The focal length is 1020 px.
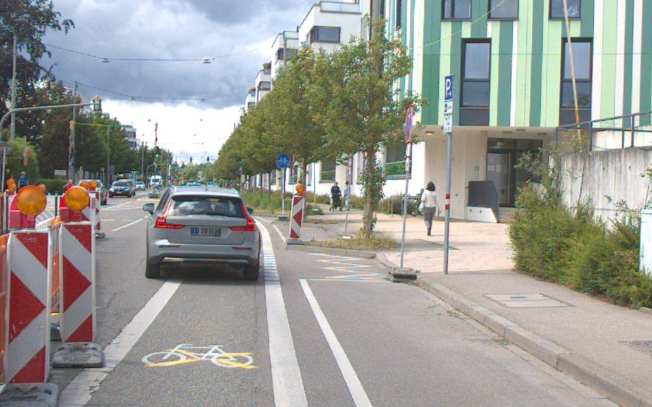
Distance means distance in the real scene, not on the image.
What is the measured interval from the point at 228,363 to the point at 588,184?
9.31 metres

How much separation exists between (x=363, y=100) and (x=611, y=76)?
15.5 meters

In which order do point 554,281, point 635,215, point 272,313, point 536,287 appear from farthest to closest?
point 554,281
point 536,287
point 635,215
point 272,313

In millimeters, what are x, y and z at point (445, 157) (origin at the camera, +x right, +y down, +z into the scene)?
(5596, -2035, 47525)

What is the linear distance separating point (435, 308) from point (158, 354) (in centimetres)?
532

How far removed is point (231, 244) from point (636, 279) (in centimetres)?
610

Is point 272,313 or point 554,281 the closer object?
point 272,313

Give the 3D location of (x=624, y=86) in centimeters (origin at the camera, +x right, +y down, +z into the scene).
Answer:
(1107, -415, 3756)

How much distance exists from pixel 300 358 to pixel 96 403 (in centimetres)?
258

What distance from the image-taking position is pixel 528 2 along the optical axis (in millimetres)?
38544

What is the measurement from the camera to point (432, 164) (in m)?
50.3

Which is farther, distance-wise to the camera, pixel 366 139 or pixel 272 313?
pixel 366 139

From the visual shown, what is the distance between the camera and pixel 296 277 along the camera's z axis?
1804 centimetres

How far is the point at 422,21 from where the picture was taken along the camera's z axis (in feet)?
131

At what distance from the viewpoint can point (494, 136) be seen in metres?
43.7

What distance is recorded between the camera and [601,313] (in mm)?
12210

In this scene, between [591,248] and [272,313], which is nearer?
[272,313]

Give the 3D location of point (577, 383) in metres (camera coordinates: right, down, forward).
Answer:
(2.09, 1.43, 8.46)

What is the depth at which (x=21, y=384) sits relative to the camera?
715cm

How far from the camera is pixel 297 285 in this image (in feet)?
55.0

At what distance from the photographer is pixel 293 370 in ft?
29.4

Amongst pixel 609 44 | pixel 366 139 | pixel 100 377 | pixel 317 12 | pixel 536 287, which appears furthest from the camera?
pixel 317 12

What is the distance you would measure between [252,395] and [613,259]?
23.6 ft
